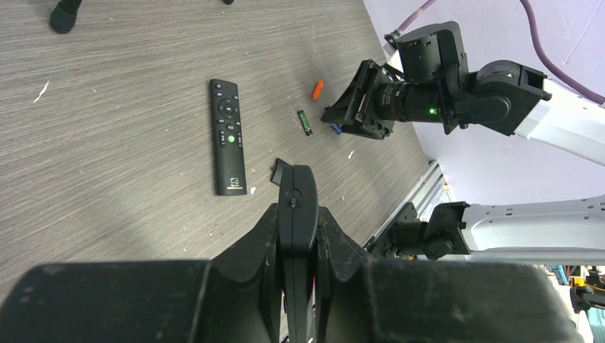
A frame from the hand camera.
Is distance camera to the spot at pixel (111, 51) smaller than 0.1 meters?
No.

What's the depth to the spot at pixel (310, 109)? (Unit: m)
Approx. 0.528 meters.

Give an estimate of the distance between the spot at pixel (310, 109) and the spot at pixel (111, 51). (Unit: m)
Approx. 0.297 meters.

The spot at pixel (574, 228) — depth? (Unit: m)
Approx. 0.402 meters.

